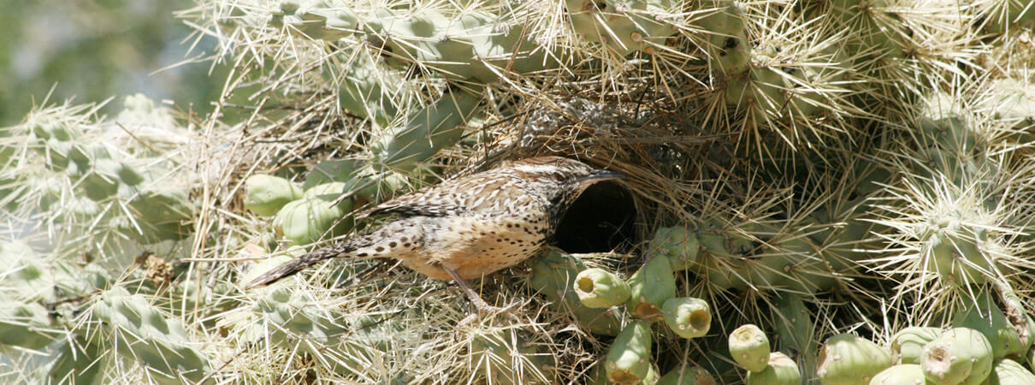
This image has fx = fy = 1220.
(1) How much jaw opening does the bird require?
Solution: About 60 millimeters.
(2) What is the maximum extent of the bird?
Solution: About 175 millimeters.
